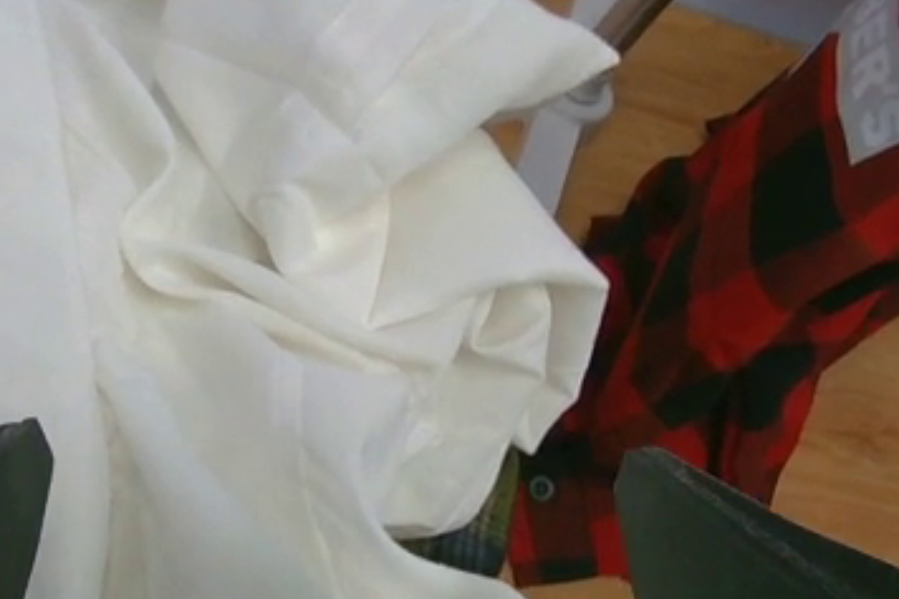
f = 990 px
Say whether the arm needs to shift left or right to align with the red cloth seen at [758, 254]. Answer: right
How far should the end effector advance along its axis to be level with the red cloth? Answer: ~6.8in
